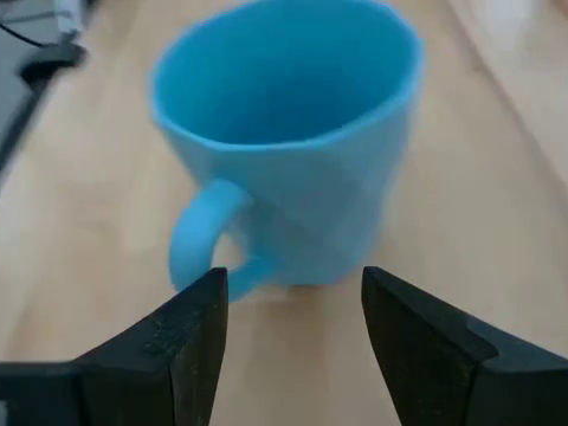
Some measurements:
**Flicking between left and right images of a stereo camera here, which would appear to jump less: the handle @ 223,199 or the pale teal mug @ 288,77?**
the pale teal mug

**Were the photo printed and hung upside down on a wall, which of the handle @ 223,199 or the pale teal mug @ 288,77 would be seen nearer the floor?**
the pale teal mug

